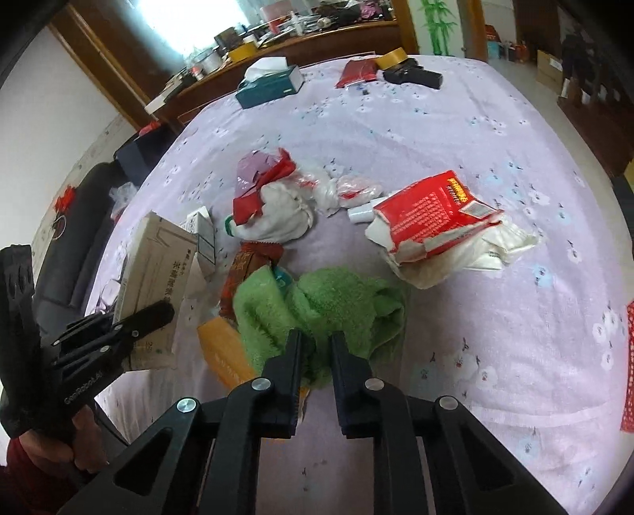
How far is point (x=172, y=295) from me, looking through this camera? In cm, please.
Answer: Depth: 17.5 cm.
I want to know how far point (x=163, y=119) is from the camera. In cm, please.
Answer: 92.2 cm from the camera.
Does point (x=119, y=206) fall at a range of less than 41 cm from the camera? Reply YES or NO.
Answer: NO
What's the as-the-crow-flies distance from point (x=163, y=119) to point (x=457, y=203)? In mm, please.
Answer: Roughly 1416 mm.
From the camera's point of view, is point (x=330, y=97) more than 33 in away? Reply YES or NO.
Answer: NO
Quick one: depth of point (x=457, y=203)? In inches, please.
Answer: About 6.2 in from the camera.
